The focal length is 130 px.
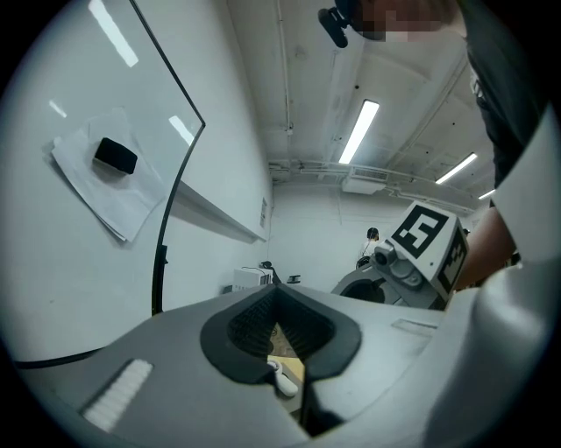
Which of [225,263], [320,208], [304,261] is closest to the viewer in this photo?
[225,263]

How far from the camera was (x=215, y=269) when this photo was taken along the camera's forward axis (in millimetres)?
1213

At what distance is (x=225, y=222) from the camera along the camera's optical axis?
55.69 inches

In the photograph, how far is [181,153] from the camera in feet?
1.33

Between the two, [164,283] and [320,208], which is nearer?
[164,283]

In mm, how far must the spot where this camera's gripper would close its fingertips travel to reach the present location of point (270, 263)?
2905

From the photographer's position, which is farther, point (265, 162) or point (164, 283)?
point (265, 162)

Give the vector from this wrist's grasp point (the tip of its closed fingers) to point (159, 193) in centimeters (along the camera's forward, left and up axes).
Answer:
(23.3, 40.1, 14.9)

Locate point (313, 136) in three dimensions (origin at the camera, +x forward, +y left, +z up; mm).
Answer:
(2164, -629, 1620)

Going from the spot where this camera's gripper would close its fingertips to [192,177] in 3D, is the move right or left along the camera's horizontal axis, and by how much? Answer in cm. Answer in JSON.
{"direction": "left", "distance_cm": 51.1}

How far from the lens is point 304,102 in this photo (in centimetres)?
157.7

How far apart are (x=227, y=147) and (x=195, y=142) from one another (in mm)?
638

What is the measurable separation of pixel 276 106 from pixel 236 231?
185.9 centimetres

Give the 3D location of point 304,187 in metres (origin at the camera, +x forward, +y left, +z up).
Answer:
(3.418, -0.666, 0.939)

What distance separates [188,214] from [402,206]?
191.15 inches

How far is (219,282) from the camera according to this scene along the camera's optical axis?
4.223 feet

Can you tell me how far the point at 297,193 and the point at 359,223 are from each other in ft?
5.85

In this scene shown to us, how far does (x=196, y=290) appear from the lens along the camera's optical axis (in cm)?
91.4

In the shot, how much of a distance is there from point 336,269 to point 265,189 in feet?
7.84

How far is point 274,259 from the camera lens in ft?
9.79

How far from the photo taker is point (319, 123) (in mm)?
1902

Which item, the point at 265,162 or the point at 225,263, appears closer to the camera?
the point at 225,263

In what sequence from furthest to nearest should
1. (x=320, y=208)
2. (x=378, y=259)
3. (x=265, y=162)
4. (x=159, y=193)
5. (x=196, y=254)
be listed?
(x=320, y=208)
(x=265, y=162)
(x=196, y=254)
(x=159, y=193)
(x=378, y=259)

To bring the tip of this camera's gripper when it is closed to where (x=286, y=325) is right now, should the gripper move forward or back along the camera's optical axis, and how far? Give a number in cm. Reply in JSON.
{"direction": "back", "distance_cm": 2.4}

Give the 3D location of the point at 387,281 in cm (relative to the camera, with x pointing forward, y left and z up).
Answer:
(12.6, -13.1, -7.1)

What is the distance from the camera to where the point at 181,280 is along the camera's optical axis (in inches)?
29.91

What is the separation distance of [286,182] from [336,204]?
4.748ft
